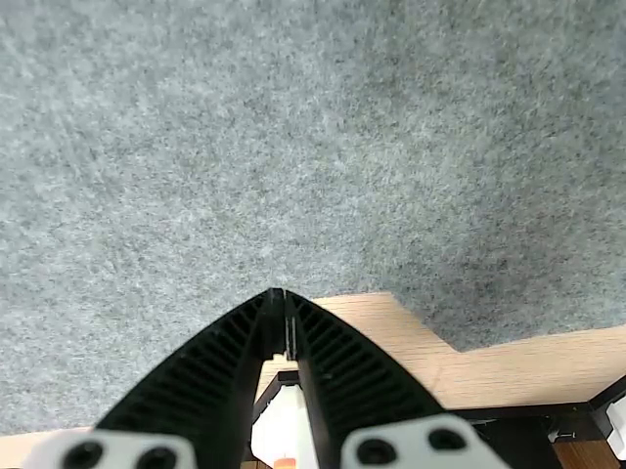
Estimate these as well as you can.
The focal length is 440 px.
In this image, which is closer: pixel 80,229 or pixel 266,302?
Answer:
pixel 266,302
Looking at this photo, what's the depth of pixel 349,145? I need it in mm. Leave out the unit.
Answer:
239
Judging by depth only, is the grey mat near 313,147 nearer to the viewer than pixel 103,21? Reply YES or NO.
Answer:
NO
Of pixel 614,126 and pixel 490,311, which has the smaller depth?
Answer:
pixel 614,126
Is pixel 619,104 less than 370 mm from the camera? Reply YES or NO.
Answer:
YES
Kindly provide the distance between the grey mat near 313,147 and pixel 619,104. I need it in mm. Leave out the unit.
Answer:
155
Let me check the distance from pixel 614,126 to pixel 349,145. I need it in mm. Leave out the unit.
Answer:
135
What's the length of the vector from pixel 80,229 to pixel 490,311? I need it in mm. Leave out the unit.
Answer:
264
